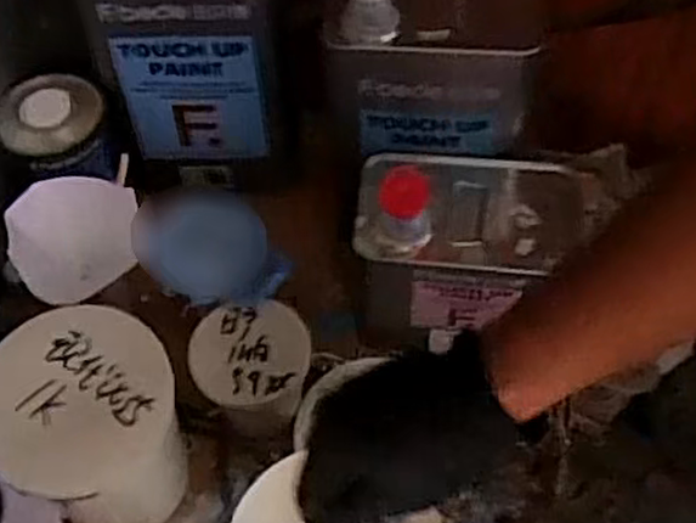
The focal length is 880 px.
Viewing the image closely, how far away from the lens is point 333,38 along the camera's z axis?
678 millimetres

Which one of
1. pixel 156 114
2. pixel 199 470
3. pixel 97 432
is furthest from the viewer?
pixel 156 114

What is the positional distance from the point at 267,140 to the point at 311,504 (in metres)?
0.466

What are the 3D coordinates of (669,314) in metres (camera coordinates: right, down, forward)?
(0.142, 0.023, 0.396)

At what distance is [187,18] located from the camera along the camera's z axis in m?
0.753

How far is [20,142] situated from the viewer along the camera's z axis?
787 mm

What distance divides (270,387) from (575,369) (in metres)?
0.325

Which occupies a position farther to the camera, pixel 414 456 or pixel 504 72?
pixel 504 72

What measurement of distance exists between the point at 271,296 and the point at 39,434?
0.215 meters

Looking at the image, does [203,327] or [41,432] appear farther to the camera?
[203,327]

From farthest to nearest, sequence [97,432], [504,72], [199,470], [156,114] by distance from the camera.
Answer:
[156,114]
[199,470]
[504,72]
[97,432]

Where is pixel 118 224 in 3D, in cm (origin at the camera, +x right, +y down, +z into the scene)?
(-20.5, -3.3, 77.2)

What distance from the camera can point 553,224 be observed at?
706 mm

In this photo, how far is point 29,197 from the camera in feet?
2.443

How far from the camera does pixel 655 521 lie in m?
1.344

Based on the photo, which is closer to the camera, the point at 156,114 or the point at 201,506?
the point at 201,506

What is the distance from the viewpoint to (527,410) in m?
0.419

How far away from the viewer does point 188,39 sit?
0.771m

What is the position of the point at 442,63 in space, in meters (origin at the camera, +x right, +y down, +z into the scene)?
(0.073, -0.154, 0.680)

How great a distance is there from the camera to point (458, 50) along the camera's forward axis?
2.190ft

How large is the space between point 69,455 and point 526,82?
1.431 ft

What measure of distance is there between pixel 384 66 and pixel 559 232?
190 millimetres

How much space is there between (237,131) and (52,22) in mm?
219
